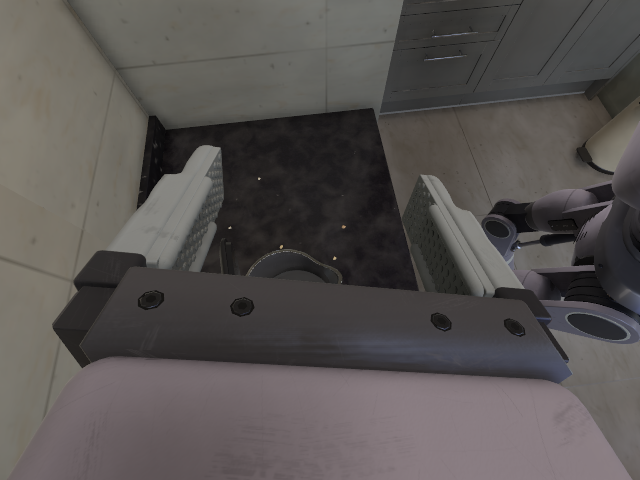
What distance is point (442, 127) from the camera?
5.693 ft

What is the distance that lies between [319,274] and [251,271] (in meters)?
0.143

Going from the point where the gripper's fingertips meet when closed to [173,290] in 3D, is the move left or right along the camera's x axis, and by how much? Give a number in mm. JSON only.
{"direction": "left", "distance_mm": 30}

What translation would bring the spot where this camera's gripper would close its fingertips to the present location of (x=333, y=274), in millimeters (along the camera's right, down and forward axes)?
(19, 76, 274)

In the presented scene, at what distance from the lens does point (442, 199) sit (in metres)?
0.130

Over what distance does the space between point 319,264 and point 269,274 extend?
14.4cm

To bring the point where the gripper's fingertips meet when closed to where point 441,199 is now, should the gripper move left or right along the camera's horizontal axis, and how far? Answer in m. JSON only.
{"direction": "right", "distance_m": 0.053}

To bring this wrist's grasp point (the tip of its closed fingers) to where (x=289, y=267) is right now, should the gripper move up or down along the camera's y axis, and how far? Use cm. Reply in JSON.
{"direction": "down", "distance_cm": 7.7}

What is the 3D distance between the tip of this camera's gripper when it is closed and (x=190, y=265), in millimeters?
73

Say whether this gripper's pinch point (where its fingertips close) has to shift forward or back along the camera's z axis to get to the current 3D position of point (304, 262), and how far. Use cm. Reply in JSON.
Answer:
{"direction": "forward", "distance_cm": 34.1}

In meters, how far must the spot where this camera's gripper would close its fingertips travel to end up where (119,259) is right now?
0.096

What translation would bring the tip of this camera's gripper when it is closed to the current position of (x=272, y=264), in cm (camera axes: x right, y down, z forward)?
(-7.7, 6.7, 33.5)

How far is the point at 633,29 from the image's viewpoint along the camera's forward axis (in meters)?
1.404

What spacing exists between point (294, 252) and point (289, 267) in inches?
4.78

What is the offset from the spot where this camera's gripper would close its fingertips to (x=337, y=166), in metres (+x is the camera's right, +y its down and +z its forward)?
(0.042, -0.150, 0.571)

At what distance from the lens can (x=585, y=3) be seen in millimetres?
1265

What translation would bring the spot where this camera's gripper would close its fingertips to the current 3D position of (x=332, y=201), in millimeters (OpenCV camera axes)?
(29, -61, 534)

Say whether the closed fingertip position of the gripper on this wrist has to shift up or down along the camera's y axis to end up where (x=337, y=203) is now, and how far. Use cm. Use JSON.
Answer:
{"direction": "up", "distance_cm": 5.6}

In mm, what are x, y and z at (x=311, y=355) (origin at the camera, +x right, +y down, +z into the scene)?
(-2, 21, 56)

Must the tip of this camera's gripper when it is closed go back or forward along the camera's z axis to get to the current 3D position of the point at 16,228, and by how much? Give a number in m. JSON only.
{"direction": "forward", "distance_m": 0.217}
